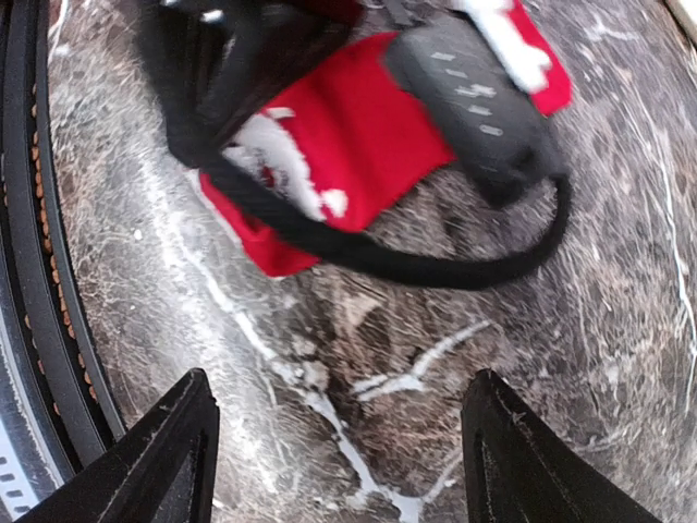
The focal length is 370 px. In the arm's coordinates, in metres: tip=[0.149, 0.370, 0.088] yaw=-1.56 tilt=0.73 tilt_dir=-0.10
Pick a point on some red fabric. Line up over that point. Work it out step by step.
Red fabric: pixel (368, 142)
Spot straight below the gripper: (325, 353)
Offset right in the picture ≈ 0.017 m
Offset up in the picture ≈ 0.089 m
Picture right, in the arm's axes = (cos(yaw), sin(yaw)) = (cos(-1.56), sin(-1.56)) = (0.011, -1.000)
Picture up, in the arm's axes = (-sin(yaw), cos(yaw)) = (1.000, 0.011)
Move = offset right * picture right + offset up * picture up = 0.017 * (0.011, -1.000) + 0.089 * (1.000, 0.011) = (0.089, -0.016) m
Goal = tip + move = (0.149, 0.370) + (0.089, -0.016) = (0.238, 0.354) m
Length of the move = sqrt(0.089^2 + (-0.016)^2) = 0.090 m
Already lined up (within 0.02 m)? 0.090 >= 0.02, so no
